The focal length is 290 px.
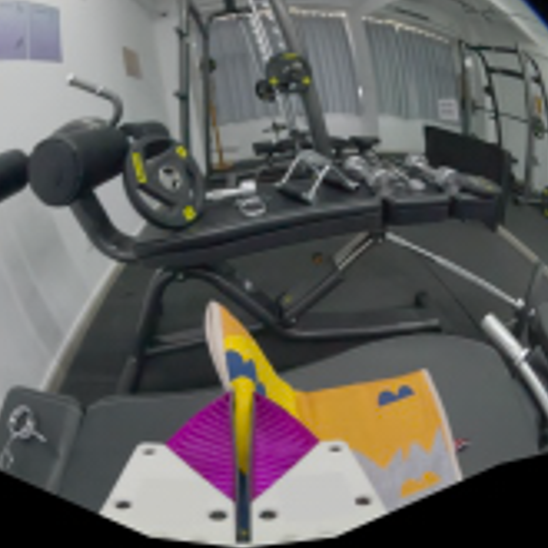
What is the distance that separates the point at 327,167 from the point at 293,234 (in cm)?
20.9

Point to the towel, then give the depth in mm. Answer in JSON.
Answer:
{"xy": [370, 420], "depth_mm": 300}

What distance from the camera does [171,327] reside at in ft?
4.300

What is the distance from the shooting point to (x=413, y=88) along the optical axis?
3805 millimetres

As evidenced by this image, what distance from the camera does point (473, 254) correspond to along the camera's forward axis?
1.621m

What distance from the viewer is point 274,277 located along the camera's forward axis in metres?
1.591

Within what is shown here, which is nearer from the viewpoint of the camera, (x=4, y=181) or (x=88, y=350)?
(x=4, y=181)

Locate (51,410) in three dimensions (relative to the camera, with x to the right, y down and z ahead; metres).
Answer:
(-0.354, 0.221, 0.325)

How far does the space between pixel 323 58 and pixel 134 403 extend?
4942 millimetres

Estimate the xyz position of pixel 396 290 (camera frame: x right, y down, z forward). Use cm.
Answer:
(62.5, 7.8, 138.1)

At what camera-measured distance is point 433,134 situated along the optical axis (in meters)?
2.451

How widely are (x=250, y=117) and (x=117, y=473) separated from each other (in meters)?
4.616

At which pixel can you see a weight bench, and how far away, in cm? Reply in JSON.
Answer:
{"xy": [237, 220], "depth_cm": 68.2}

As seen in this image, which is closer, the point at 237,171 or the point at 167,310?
the point at 167,310

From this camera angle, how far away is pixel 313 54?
353.7 centimetres

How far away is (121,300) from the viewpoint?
1497mm

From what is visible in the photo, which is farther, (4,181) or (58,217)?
(58,217)

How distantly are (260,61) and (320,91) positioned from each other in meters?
1.042

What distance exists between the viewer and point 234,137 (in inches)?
165.02
